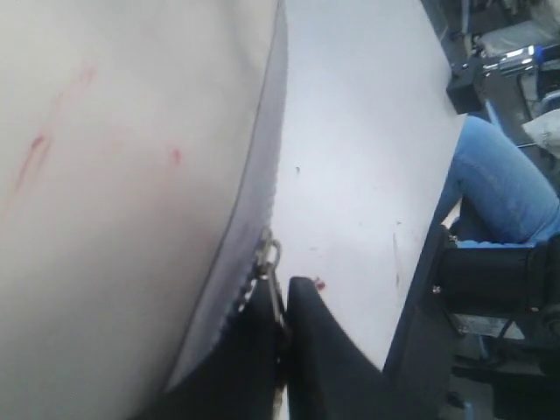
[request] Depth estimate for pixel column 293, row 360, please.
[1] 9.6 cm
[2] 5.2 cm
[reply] [1] 9.6 cm
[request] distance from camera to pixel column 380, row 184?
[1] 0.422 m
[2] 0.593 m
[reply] [1] 0.422 m
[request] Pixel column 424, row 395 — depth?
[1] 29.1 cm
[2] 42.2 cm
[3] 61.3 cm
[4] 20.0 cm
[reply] [2] 42.2 cm
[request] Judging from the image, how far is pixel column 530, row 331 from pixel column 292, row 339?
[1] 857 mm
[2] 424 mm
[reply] [2] 424 mm
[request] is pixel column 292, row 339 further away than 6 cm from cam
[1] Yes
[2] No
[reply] [1] Yes
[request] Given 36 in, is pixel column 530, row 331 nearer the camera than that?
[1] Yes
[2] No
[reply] [1] Yes
